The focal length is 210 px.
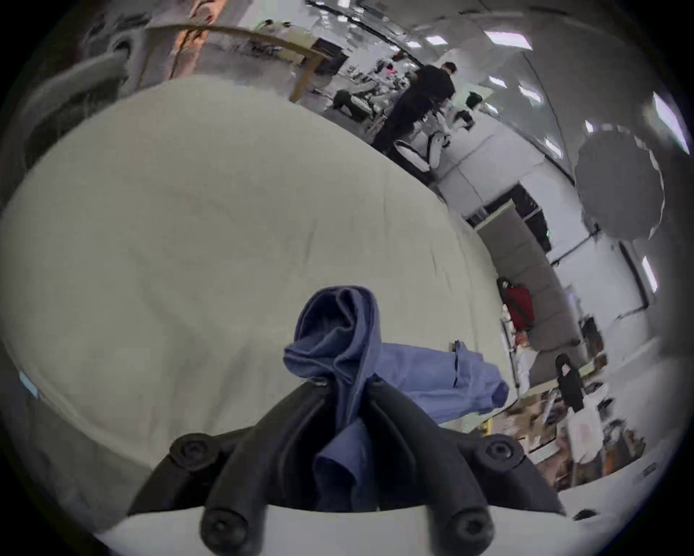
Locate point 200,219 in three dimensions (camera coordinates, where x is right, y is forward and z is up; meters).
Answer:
(-0.223, 0.252, 0.090)

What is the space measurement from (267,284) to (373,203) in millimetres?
413

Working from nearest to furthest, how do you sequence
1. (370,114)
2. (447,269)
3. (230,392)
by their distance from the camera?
(230,392), (447,269), (370,114)

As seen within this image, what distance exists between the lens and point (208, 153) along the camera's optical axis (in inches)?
12.46

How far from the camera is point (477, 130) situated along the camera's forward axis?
8.011ft

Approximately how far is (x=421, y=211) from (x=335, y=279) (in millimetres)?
597

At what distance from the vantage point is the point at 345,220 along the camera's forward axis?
44.6 centimetres

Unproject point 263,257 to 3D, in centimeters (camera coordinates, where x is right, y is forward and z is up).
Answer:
(-12.5, 28.8, 3.2)

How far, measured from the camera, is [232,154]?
0.35 m

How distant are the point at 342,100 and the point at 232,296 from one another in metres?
3.71

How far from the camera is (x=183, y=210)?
24.0 cm

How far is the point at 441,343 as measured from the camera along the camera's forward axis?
1.406 ft

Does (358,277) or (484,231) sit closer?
(358,277)

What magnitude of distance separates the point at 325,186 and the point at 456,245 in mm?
643

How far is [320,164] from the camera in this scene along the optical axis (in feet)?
1.70

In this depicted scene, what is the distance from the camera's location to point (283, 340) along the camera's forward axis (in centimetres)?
24.8

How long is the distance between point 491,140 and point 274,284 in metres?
3.77

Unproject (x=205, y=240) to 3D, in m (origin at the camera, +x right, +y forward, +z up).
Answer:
(-0.201, 0.245, 0.054)

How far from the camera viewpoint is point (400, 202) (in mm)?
689

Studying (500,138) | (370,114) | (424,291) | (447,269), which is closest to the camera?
(424,291)

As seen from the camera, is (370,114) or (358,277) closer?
(358,277)

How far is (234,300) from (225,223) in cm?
13.0

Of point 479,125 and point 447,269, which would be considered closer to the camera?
point 447,269
